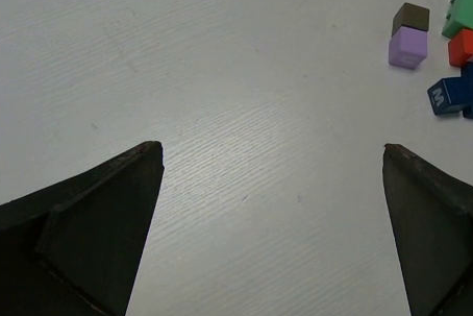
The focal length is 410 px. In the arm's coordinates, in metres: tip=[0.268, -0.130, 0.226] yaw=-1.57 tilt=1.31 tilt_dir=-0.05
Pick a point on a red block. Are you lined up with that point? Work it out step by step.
Red block: pixel (470, 45)
Where the gripper would land if lowered vertically: (227, 228)
Gap right in the picture: about 0.239 m
Gap up in the picture: about 0.188 m
Picture right, in the arm's axes = (cos(yaw), sin(yaw)) = (cos(-1.57), sin(-1.57)) = (0.001, -1.000)
Picture up, in the arm's axes = (-sin(yaw), cos(yaw)) = (1.000, 0.001)
Move = gap right * picture right + gap up * picture up = 0.239 * (0.001, -1.000) + 0.188 * (1.000, 0.001) = (0.188, -0.239) m
New position = tip + move = (0.268, -0.130) + (0.188, -0.239) = (0.456, -0.369) m
Distance to move = sqrt(0.188^2 + (-0.239)^2) = 0.304 m
Lined up (within 0.02 m)? 0.304 >= 0.02, so no
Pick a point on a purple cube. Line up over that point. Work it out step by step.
Purple cube: pixel (407, 50)
Where the gripper would land if lowered vertically: (227, 228)
Gap right in the picture: about 0.167 m
Gap up in the picture: about 0.173 m
Picture right, in the arm's axes = (cos(yaw), sin(yaw)) = (cos(-1.57), sin(-1.57)) = (0.001, -1.000)
Picture up, in the arm's axes = (-sin(yaw), cos(yaw)) = (1.000, 0.001)
Move = gap right * picture right + gap up * picture up = 0.167 * (0.001, -1.000) + 0.173 * (1.000, 0.001) = (0.173, -0.167) m
New position = tip + move = (0.268, -0.130) + (0.173, -0.167) = (0.441, -0.297) m
Distance to move = sqrt(0.173^2 + (-0.167)^2) = 0.240 m
Lined up before moving (within 0.02 m)? 0.240 >= 0.02, so no
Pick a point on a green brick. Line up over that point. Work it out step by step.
Green brick: pixel (470, 0)
Where the gripper would land if lowered vertically: (227, 228)
Gap right in the picture: about 0.248 m
Gap up in the picture: about 0.245 m
Picture right, in the arm's axes = (cos(yaw), sin(yaw)) = (cos(-1.57), sin(-1.57)) = (0.001, -1.000)
Picture up, in the arm's axes = (-sin(yaw), cos(yaw)) = (1.000, 0.001)
Move = gap right * picture right + gap up * picture up = 0.248 * (0.001, -1.000) + 0.245 * (1.000, 0.001) = (0.245, -0.248) m
New position = tip + move = (0.268, -0.130) + (0.245, -0.248) = (0.513, -0.378) m
Distance to move = sqrt(0.245^2 + (-0.248)^2) = 0.349 m
Lined up before moving (within 0.02 m)? 0.349 >= 0.02, so no
